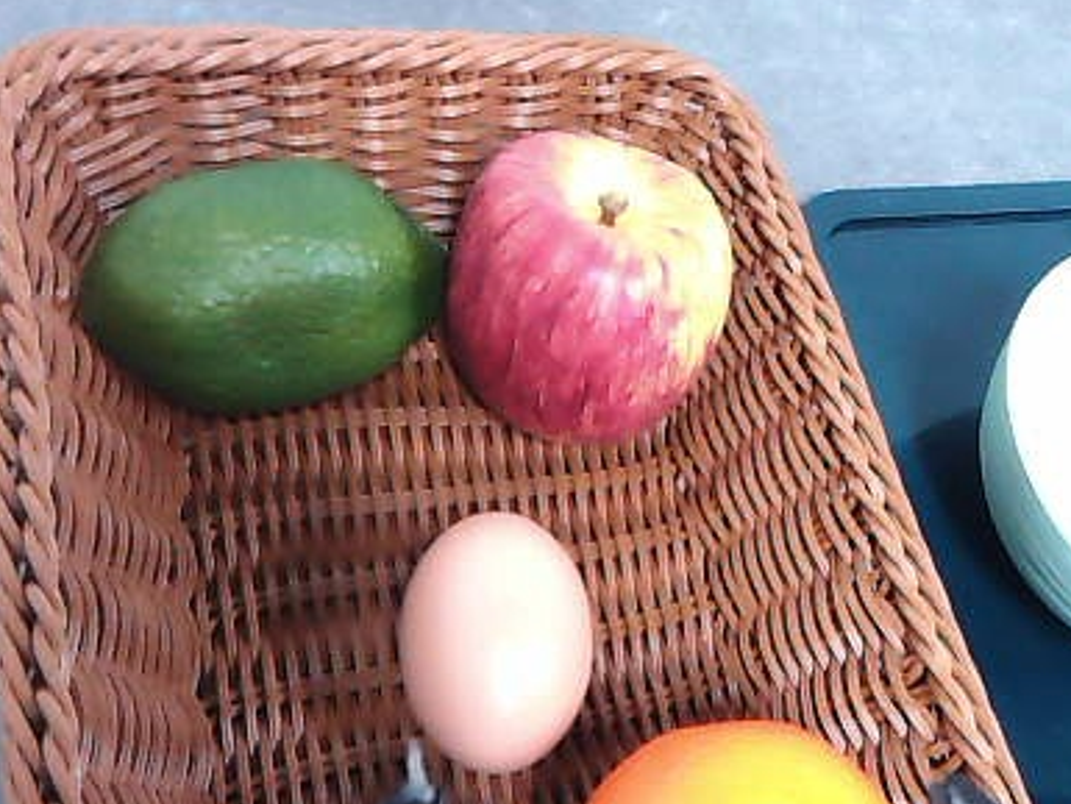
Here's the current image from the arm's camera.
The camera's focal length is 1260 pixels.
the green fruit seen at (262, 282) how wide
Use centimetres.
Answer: 6.9
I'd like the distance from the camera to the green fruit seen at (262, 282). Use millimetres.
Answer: 287
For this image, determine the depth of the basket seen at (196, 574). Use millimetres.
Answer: 305
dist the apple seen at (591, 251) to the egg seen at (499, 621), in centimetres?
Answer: 8.8
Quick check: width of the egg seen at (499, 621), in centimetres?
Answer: 4.3
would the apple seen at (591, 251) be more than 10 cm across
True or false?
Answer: False
